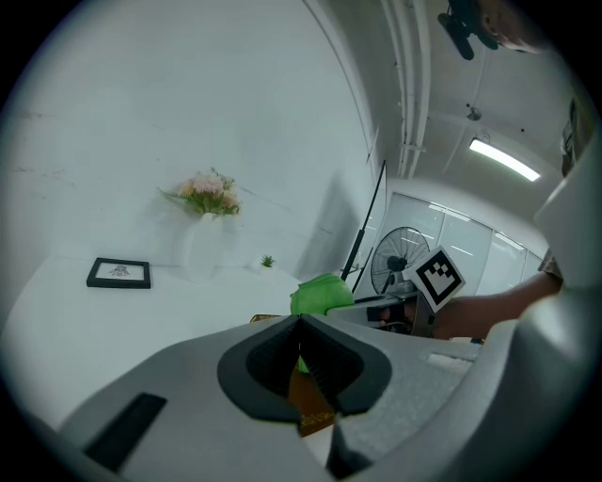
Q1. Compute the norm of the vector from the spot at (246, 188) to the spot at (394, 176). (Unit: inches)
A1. About 126 inches, straight-line.

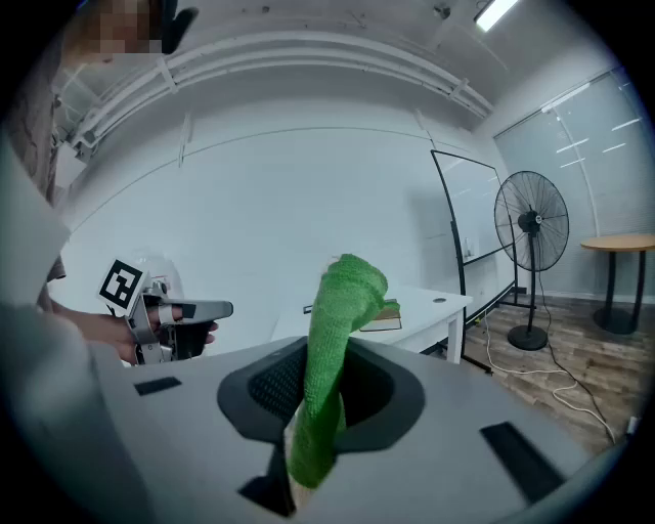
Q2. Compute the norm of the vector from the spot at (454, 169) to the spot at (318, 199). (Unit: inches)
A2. About 47 inches, straight-line.

